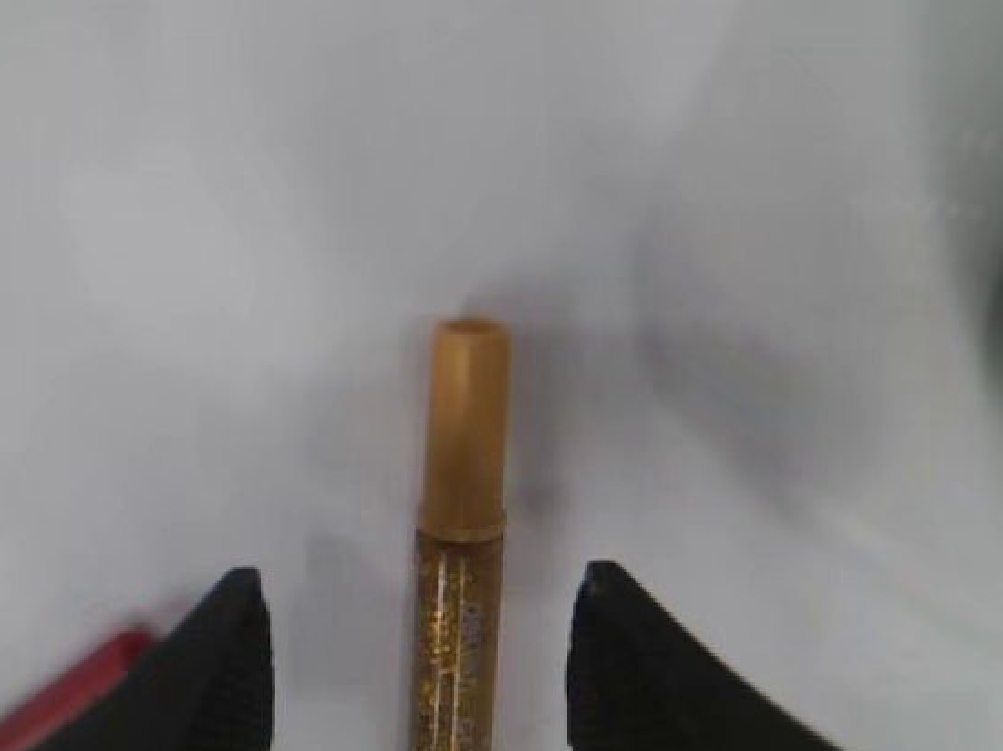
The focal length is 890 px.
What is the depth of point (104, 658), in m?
0.148
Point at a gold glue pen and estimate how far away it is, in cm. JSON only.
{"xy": [456, 620], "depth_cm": 13.8}
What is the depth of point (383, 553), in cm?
14.9
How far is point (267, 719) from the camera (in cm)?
11.4
